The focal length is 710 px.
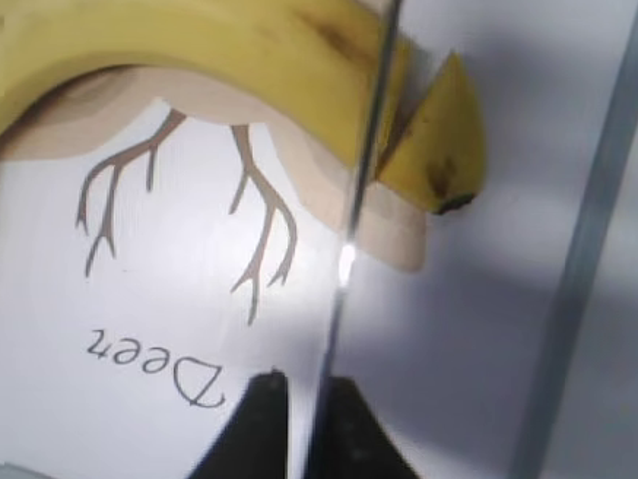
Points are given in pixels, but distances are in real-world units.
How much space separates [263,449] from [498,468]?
5.21 inches

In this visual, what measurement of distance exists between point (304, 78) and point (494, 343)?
0.090 m

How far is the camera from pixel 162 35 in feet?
0.611

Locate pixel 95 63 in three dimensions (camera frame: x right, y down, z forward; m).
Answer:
(-0.062, -0.048, 0.195)

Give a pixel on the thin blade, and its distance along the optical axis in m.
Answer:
[364,158], 0.184 m

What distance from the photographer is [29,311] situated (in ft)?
0.731

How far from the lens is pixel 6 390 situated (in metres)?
0.225

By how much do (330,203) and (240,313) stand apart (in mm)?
42

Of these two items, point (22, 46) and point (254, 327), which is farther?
point (254, 327)

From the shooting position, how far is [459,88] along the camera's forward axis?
194mm

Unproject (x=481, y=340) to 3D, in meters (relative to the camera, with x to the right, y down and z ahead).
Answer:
(0.045, 0.028, 0.204)

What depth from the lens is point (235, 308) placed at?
21.3 cm

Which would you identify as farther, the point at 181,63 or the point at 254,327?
the point at 254,327

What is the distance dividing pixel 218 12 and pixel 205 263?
73mm

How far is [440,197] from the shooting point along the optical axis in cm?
18.5

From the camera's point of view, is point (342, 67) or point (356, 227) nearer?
point (342, 67)

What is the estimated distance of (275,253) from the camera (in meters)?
0.210

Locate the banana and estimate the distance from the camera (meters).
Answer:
(168, 13), 0.183 meters

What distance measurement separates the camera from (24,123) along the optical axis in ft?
0.723
